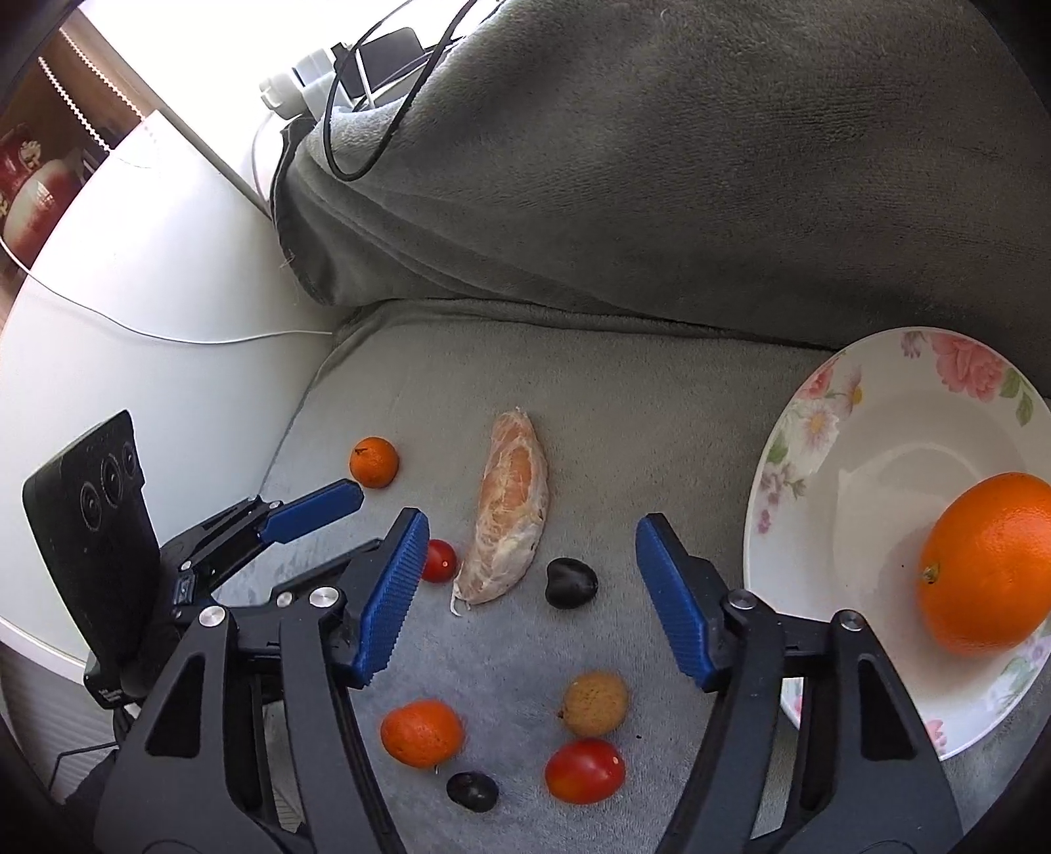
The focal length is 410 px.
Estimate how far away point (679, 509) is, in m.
0.173
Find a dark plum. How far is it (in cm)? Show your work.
Pixel: (570, 582)
Edges: (546, 584), (598, 584)
Size in the image = 598 - 546 = 52 px
Physical size: about 2.3 cm
Distance from the camera = focal length * physical size / size in the image = 410 * 2.3 / 52 = 18.1 cm
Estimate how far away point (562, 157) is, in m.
0.132
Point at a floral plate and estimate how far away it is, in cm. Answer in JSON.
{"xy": [854, 460], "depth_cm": 12.8}
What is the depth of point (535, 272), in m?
0.225
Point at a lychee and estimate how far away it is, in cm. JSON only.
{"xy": [595, 703], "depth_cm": 12.6}
